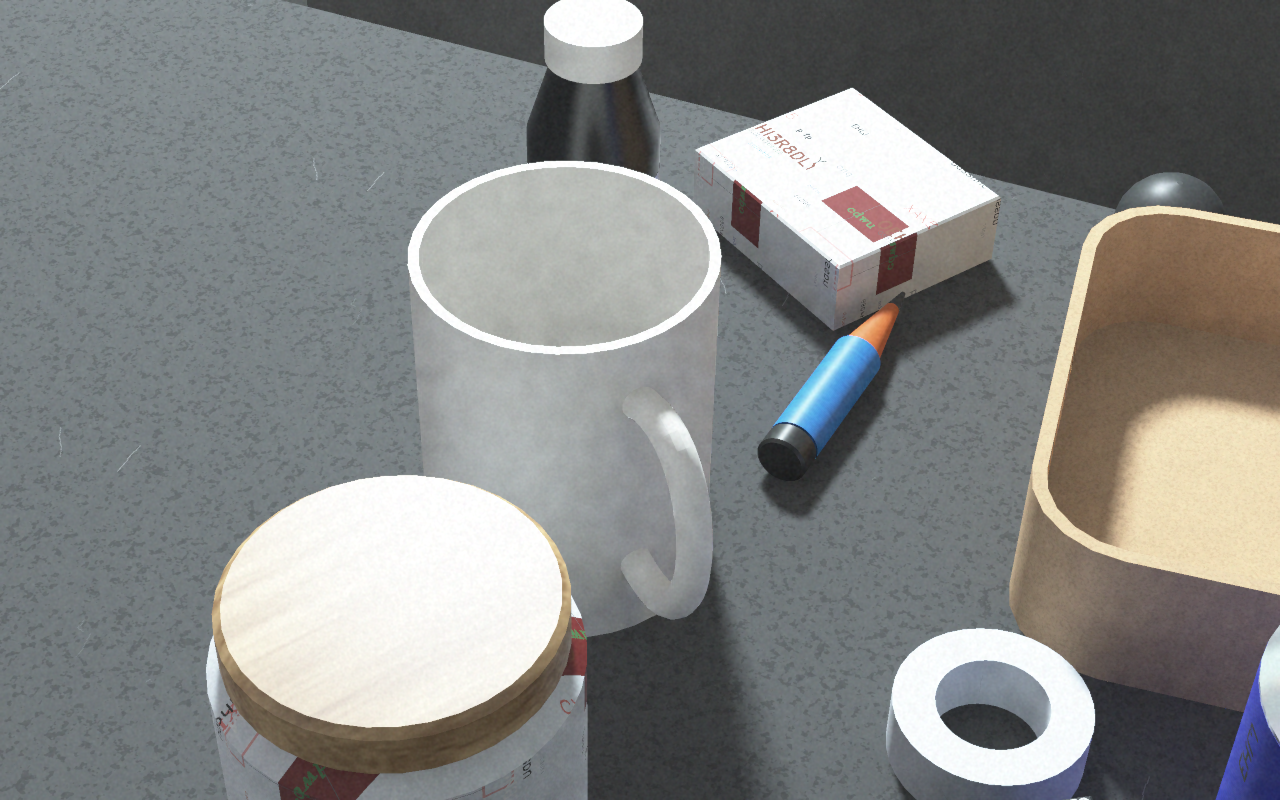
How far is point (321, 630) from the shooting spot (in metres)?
0.455

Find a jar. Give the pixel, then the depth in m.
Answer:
(399, 651), 0.451 m

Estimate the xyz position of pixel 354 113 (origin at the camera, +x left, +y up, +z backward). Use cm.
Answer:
(11.2, 11.2, -81.9)

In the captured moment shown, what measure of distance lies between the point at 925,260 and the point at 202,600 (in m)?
0.276

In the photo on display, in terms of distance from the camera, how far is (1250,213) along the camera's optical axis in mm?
1131

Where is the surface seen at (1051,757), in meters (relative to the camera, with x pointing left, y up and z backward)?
(-0.111, -0.096, -0.563)

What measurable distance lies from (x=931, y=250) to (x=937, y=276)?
14 mm

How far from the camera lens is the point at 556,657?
17.91 inches

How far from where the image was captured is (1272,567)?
639 millimetres

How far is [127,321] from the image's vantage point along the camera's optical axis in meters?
0.723

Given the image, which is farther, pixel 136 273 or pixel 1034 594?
pixel 136 273

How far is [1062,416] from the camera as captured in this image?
68.9 cm

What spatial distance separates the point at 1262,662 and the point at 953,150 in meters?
0.737

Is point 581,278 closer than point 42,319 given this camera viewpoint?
Yes

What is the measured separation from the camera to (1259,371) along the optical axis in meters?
0.707

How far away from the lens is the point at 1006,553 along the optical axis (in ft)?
2.119

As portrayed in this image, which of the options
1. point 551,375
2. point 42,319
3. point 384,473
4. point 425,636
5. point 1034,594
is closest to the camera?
point 425,636

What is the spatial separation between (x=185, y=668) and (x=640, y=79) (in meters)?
0.223
